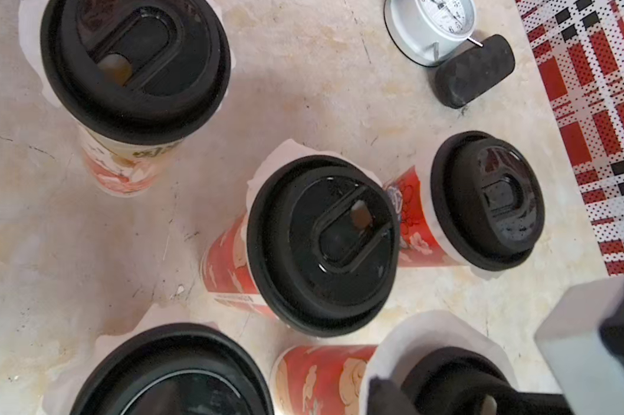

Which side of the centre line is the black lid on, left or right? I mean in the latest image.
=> Left.
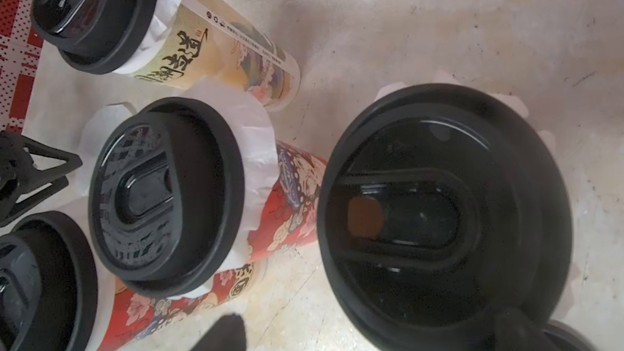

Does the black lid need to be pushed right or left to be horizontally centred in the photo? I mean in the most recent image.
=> Right.
